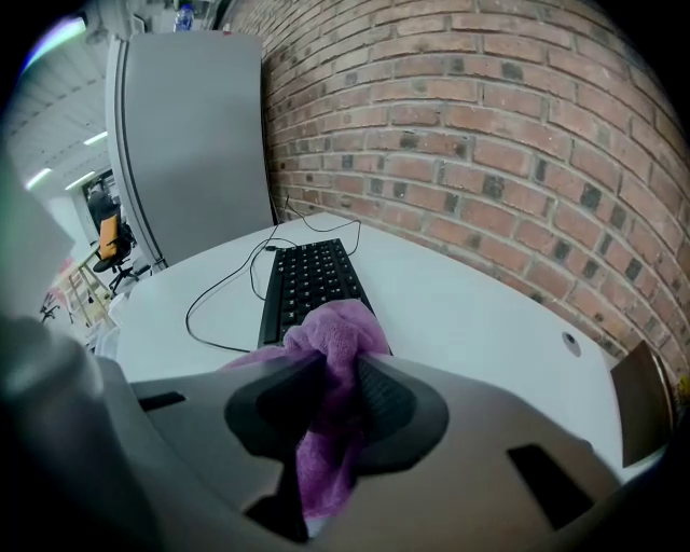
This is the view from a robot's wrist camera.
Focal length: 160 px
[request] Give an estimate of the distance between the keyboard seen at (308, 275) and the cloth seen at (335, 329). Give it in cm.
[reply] 14cm
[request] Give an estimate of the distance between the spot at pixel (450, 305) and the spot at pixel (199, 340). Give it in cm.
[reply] 35cm
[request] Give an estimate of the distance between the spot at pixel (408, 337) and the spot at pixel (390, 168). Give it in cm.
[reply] 37cm
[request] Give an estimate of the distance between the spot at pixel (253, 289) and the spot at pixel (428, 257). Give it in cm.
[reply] 35cm
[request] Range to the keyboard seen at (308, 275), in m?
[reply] 0.23m
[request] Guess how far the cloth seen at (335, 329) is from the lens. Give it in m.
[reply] 0.11m
